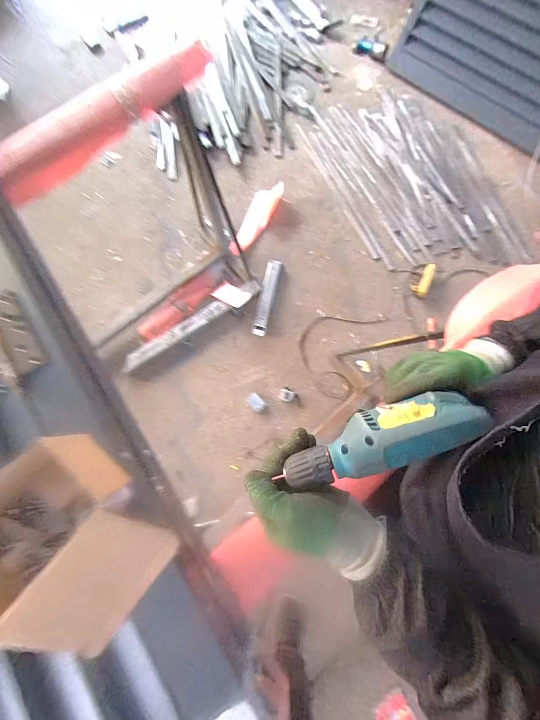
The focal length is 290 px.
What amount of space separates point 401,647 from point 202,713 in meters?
0.28

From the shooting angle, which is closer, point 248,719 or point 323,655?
point 248,719

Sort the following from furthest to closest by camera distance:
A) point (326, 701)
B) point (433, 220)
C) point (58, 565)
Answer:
point (433, 220)
point (326, 701)
point (58, 565)

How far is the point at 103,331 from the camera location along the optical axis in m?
1.50

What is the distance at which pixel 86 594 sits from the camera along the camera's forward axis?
338 millimetres

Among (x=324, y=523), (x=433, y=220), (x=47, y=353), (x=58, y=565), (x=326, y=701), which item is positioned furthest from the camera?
(x=433, y=220)

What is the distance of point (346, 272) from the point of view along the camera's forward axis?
162.0cm

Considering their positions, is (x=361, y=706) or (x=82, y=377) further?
(x=361, y=706)

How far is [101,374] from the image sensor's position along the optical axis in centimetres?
53.7

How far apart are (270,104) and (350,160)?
761 millimetres

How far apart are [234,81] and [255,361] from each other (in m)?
1.89

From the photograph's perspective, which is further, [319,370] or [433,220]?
[433,220]

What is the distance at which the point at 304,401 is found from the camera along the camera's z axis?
138.6 cm

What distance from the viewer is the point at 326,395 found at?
54.87 inches

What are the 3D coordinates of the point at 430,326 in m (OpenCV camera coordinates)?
(0.846, -0.174, 1.521)

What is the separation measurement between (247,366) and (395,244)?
1.15 meters

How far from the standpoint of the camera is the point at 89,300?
158.2 centimetres

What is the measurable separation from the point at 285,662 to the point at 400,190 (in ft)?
8.28

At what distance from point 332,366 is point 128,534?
1.19 meters

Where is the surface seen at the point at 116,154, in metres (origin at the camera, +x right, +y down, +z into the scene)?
(-0.980, -1.313, 1.843)

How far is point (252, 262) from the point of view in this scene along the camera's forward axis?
1573mm

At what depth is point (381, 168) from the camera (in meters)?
2.05

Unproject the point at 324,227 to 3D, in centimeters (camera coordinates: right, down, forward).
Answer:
(32.8, -80.0, 173.8)
